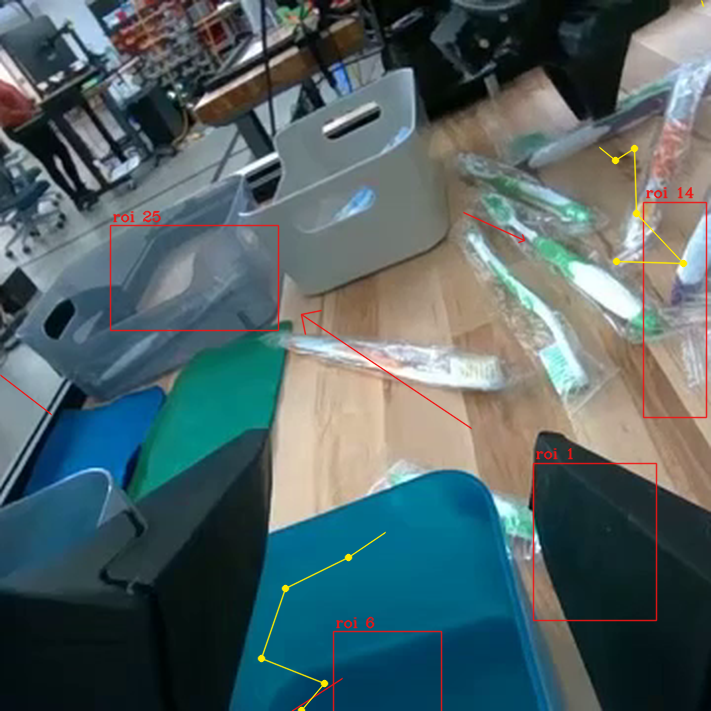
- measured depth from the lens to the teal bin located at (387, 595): 9 inches
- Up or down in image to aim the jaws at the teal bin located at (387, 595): Down
